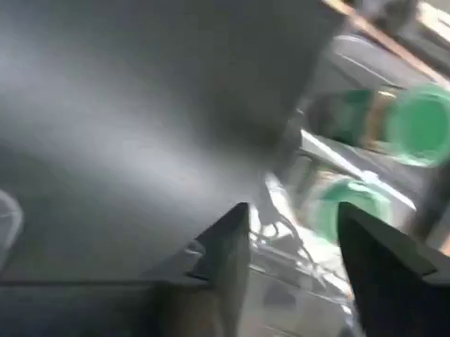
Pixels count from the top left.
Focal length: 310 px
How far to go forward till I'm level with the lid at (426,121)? approximately 6.6 cm
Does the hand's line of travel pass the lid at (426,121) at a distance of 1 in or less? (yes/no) no
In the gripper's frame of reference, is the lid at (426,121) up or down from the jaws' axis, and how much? up 2.1 cm
